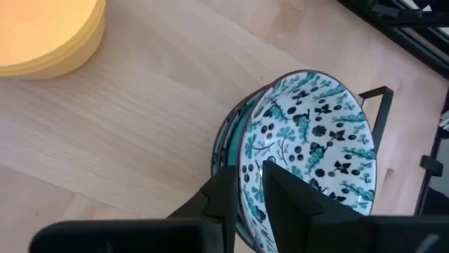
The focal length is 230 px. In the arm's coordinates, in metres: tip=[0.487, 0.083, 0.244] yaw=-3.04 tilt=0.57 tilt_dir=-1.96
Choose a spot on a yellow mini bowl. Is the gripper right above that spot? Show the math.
Yellow mini bowl: at (52, 29)
Spot straight below the gripper: (207, 166)
Offset right in the image ≈ -0.103 m
Offset up in the image ≈ 0.080 m
Image right, in the arm's axes = (cos(yaw), sin(yaw)) = (cos(-3.04), sin(-3.04)) = (-0.995, -0.101)
Image up, in the arm's axes = (-sin(yaw), cos(yaw)) = (0.101, -0.995)
Move = offset right × image right + offset up × image up = -0.103 × (-0.995, -0.101) + 0.080 × (0.101, -0.995) = (0.111, -0.069) m
Goal = tip + move = (0.487, 0.083) + (0.111, -0.069) = (0.598, 0.014) m
Distance to move = √(0.111² + (-0.069)²) = 0.131 m
Lined up (within 0.02 m)? 0.131 ≥ 0.02, so no
